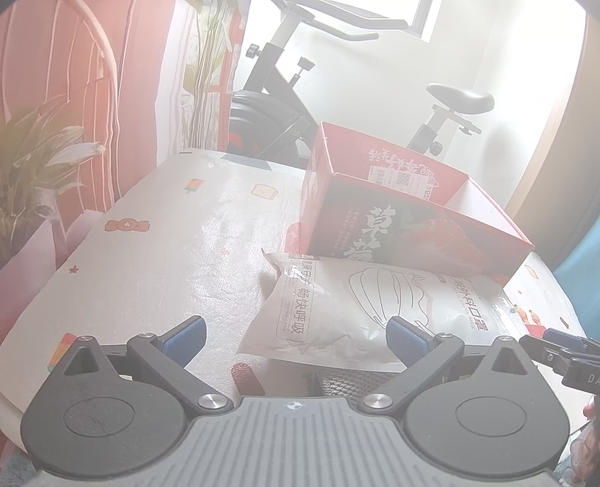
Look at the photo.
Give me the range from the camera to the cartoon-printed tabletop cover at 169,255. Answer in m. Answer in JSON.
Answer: {"value_m": 0.295}
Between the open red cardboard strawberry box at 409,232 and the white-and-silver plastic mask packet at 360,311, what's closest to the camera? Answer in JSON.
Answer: {"value": "white-and-silver plastic mask packet"}
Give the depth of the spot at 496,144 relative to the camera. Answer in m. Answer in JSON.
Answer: {"value_m": 0.754}
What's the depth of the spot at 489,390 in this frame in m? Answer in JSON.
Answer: {"value_m": 0.054}
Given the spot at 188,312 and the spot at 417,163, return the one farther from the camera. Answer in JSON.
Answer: {"value": "spot at 417,163"}
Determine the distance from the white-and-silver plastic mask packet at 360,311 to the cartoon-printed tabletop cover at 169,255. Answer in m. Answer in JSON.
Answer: {"value_m": 0.214}
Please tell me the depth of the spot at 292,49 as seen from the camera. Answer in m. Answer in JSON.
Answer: {"value_m": 0.923}
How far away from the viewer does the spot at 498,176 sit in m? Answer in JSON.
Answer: {"value_m": 0.737}
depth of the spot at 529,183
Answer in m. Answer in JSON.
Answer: {"value_m": 0.571}
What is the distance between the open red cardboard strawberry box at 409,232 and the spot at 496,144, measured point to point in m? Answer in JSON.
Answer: {"value_m": 0.841}
